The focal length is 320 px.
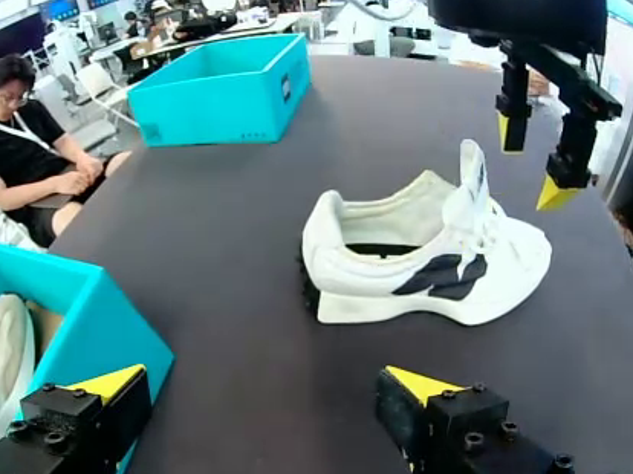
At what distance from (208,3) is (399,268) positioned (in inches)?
193.95

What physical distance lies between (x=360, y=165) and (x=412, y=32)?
135.65 inches

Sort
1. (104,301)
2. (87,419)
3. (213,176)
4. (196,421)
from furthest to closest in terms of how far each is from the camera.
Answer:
(213,176)
(196,421)
(104,301)
(87,419)

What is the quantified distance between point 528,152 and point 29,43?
24.603ft

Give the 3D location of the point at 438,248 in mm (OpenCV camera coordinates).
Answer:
(102, 9, 259)

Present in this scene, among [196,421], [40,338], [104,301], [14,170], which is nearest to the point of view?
[104,301]

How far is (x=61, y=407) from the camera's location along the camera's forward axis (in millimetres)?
52

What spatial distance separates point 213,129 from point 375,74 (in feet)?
1.729

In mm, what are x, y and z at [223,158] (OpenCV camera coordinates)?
(-161, -142, 548)

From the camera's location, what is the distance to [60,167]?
0.973m

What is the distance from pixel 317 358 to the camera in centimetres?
28.9

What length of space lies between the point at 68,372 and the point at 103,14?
6.799 m

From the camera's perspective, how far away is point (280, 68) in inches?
21.59

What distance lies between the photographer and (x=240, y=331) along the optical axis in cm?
31.2

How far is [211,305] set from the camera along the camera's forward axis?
1.097 feet

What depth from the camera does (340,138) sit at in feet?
1.871

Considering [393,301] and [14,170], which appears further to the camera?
[14,170]

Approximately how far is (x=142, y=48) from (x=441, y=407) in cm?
274.8

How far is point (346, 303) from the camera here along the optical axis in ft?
0.990

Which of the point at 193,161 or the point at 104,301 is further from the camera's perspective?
the point at 193,161

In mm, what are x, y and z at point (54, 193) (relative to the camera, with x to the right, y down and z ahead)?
(-919, -169, 865)

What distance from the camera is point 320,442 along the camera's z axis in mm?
233
